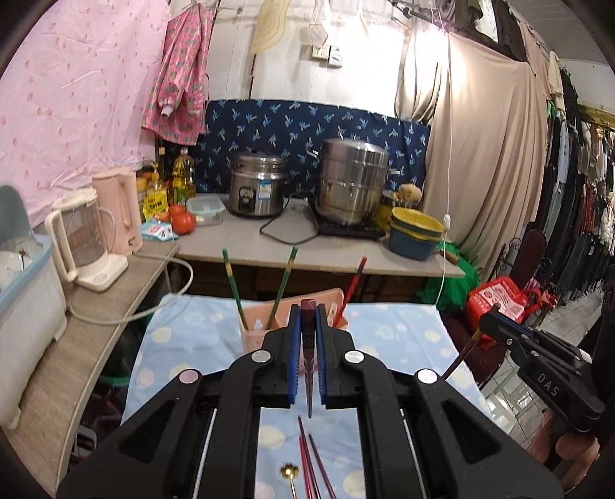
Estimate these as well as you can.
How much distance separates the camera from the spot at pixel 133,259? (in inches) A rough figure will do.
Roughly 21 in.
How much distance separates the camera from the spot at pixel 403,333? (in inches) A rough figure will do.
Roughly 21 in.
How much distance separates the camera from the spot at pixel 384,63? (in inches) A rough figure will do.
Roughly 39 in.
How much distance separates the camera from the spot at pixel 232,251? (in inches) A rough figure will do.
Roughly 29 in.
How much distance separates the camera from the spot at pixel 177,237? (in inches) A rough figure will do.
Roughly 29 in.
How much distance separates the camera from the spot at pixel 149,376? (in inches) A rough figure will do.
Roughly 13 in.
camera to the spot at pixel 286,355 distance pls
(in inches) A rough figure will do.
Roughly 3 in.
